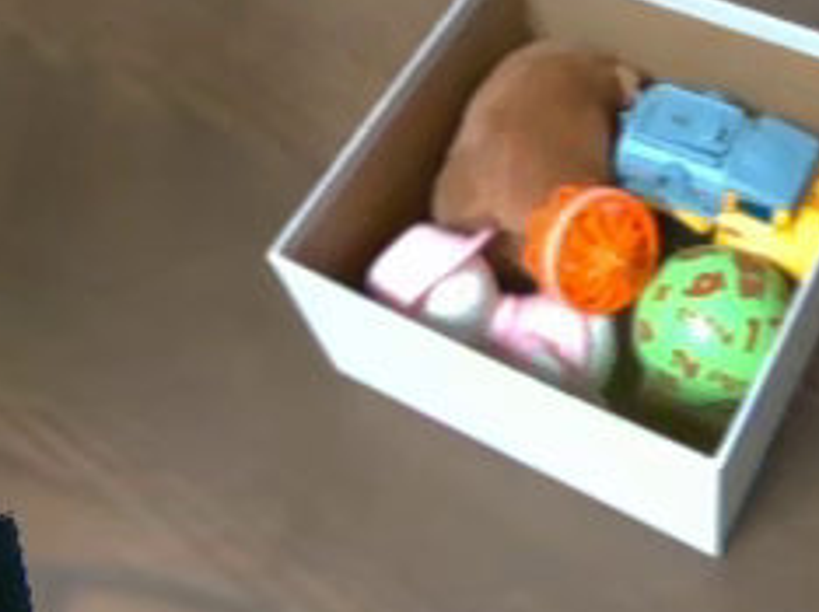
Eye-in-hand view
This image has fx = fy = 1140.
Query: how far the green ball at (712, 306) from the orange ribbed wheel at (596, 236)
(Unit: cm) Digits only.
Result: 5.2
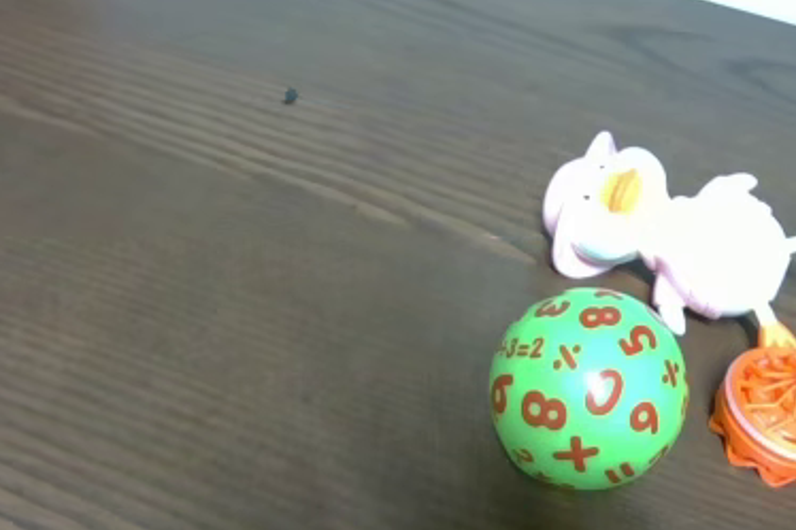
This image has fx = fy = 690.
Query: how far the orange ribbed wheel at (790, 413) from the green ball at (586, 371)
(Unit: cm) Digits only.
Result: 9.4
